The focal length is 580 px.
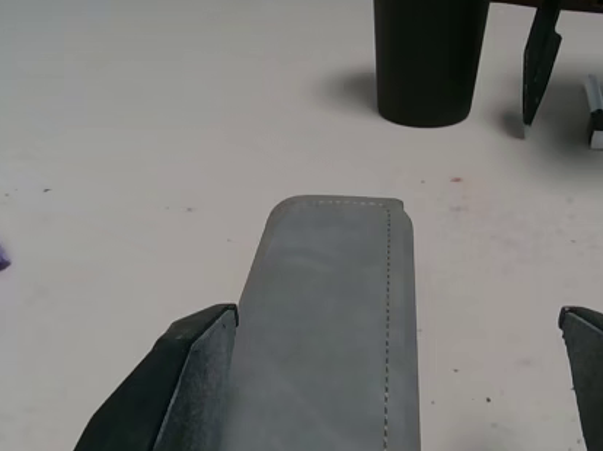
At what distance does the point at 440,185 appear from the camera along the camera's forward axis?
0.287m

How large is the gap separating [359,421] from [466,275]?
10.5cm

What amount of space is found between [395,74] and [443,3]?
4.9 cm

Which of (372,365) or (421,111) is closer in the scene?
(372,365)

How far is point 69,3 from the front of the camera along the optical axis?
0.697m

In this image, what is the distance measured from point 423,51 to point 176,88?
193 millimetres

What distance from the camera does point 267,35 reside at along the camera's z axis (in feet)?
1.773

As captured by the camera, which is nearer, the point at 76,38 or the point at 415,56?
the point at 415,56

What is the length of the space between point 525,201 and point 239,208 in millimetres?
138

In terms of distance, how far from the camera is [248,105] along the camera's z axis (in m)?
0.394

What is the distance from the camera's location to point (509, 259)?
0.230 m

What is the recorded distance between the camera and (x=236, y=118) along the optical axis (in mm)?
375

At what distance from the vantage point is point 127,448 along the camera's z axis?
0.077 metres

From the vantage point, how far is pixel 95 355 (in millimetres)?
199

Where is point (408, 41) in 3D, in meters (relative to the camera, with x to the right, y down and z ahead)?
(0.060, -0.102, 0.321)

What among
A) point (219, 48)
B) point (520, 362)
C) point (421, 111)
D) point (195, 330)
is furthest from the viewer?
point (219, 48)

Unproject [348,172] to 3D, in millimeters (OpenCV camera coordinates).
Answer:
(26, -28, 304)
